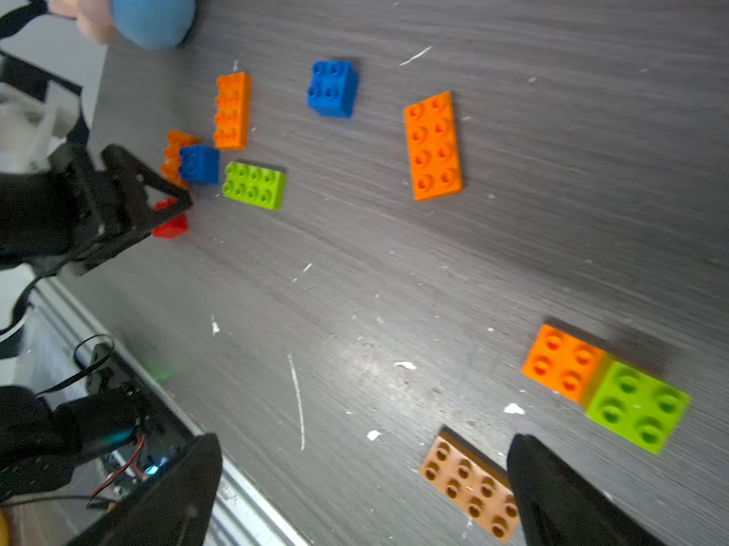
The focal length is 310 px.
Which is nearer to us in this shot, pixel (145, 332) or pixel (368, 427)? It's pixel (368, 427).
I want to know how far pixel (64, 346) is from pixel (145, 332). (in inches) Estimated: 8.7 inches.
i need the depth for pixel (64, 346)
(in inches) Somewhere near 19.3 inches.
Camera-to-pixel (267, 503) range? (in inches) 11.6 inches.
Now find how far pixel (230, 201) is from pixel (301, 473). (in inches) Approximately 10.0 inches.
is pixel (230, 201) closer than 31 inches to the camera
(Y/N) Y
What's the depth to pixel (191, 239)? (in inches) Somewhere near 13.7 inches.
